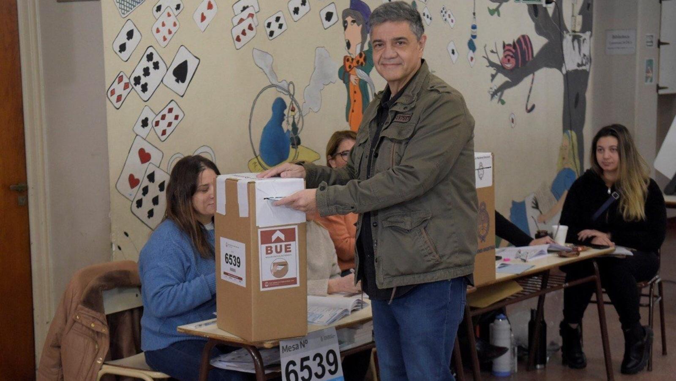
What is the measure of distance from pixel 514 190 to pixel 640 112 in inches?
93.8

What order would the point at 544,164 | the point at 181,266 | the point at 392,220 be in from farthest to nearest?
the point at 544,164, the point at 181,266, the point at 392,220

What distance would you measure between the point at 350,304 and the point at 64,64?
176 cm

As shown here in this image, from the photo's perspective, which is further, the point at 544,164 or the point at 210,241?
the point at 544,164

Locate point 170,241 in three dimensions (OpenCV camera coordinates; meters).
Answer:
(-0.58, 0.17, 2.50)

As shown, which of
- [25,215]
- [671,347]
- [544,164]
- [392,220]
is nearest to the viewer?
[392,220]

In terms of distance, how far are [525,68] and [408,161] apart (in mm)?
4270

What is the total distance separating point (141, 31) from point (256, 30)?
65cm

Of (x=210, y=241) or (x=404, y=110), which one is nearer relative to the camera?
(x=404, y=110)

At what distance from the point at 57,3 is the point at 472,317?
8.16ft

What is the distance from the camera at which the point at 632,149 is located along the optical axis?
4.00m

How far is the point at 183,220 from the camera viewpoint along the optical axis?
101 inches

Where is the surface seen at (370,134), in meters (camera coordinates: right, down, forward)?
(0.09, -0.16, 2.08)

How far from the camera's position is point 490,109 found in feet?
17.8

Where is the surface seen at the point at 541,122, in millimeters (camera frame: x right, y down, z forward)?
(1720, -580, 6148)

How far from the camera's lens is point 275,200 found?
2023 millimetres

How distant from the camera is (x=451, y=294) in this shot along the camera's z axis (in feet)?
6.48

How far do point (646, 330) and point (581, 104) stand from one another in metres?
3.35

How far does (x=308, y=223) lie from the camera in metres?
3.07

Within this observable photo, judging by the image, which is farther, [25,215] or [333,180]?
[25,215]

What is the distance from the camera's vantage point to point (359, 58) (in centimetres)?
419

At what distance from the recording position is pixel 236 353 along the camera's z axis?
7.97 feet

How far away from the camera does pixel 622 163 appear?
4.00 metres
